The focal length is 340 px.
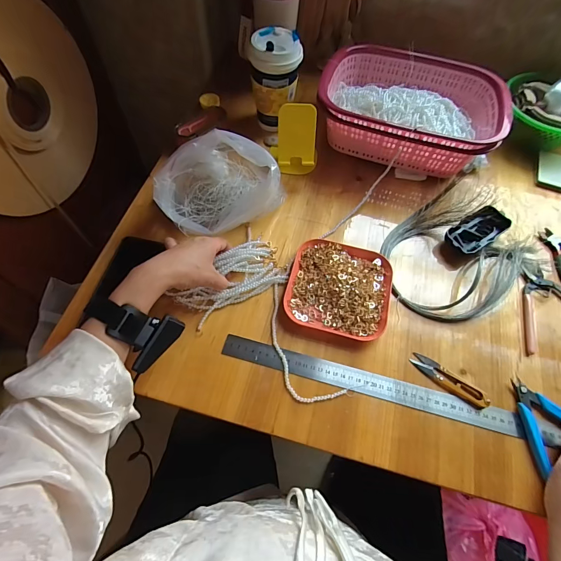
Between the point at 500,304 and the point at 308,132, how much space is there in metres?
0.386

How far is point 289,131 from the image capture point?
0.532 metres

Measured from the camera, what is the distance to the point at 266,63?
20.97 inches

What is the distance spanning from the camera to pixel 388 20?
0.658 m

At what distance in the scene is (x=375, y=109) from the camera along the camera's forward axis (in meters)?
0.582

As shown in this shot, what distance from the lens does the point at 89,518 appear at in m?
0.280

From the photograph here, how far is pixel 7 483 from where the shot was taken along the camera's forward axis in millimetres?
238

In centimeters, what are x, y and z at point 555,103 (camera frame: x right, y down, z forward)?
(48.7, -31.4, 59.8)

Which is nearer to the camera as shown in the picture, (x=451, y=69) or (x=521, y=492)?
(x=521, y=492)

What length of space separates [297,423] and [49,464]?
24.9 cm

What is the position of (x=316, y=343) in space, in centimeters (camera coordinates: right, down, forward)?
(4.8, 8.5, 45.6)

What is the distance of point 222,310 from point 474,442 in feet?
1.165

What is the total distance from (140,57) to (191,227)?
0.528 m

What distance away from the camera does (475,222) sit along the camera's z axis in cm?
54.2

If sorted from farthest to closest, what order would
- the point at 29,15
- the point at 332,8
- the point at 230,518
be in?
1. the point at 332,8
2. the point at 29,15
3. the point at 230,518

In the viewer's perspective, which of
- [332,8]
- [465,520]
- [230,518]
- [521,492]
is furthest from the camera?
[465,520]

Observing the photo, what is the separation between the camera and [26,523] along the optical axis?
220mm

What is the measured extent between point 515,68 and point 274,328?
0.723 m

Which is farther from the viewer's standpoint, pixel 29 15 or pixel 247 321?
pixel 29 15

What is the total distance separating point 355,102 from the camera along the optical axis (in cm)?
58.7

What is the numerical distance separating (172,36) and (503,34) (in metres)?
0.649

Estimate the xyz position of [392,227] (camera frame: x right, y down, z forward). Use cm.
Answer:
(18.4, -8.7, 55.3)

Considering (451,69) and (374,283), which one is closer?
(374,283)
